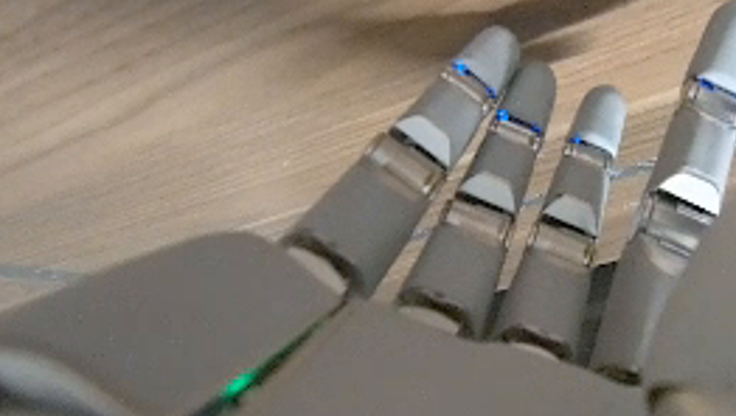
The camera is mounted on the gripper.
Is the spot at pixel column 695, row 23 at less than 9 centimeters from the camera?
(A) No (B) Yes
(A) No
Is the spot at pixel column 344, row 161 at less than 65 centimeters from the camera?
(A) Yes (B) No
(A) Yes
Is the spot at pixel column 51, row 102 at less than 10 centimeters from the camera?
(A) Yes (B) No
(B) No
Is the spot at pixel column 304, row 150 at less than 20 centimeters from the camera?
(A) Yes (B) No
(B) No
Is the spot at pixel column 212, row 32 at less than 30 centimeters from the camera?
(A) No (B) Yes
(B) Yes
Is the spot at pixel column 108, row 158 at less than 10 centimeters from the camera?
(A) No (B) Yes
(A) No
